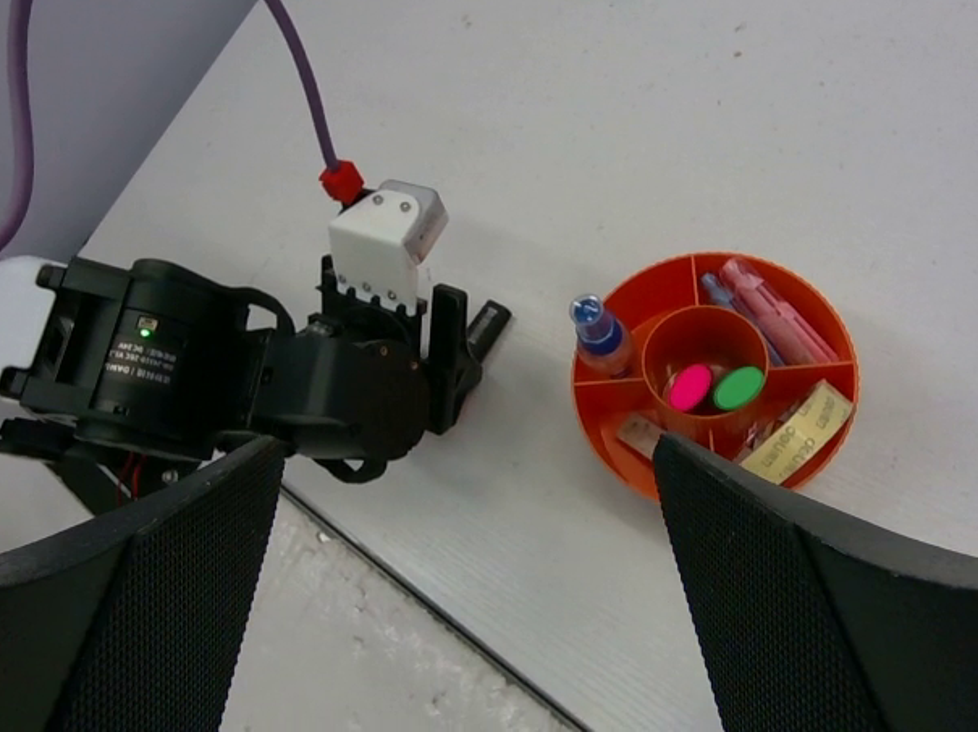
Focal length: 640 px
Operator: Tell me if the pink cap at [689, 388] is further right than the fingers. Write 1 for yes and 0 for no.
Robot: 1
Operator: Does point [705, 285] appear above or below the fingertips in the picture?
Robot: above
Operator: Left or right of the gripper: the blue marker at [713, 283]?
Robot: right
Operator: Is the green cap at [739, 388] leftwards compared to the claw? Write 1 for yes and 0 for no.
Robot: 0
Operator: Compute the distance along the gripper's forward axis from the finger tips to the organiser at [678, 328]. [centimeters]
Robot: 15.2
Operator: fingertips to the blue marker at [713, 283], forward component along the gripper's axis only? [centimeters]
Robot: 19.1
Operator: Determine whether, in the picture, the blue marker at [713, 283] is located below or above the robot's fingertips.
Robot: above
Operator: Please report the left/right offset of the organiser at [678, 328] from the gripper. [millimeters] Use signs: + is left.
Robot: -113
